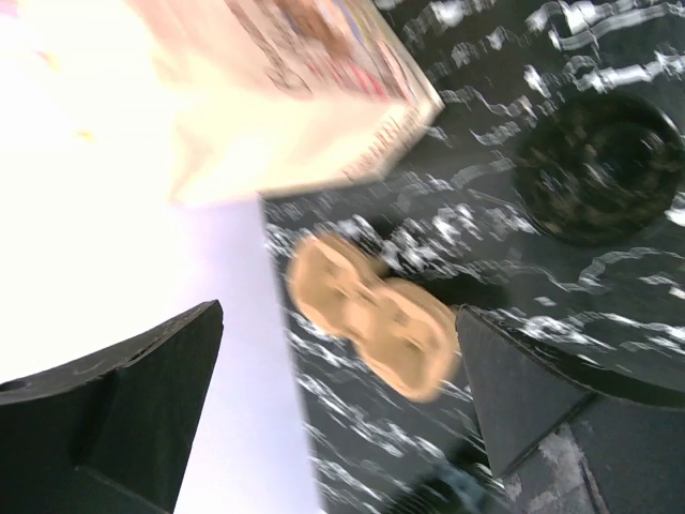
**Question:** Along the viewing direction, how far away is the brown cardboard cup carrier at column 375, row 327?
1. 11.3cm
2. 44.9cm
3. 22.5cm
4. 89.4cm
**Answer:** 2. 44.9cm

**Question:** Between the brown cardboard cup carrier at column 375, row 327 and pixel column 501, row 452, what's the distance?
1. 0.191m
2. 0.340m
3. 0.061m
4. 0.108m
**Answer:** 2. 0.340m

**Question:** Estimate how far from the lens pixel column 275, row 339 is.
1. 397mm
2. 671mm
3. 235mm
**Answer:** 2. 671mm

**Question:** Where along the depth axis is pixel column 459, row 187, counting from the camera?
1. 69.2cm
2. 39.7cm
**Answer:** 2. 39.7cm

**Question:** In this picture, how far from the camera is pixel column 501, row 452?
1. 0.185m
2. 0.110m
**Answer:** 2. 0.110m

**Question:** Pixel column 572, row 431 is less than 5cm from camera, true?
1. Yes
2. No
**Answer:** 2. No

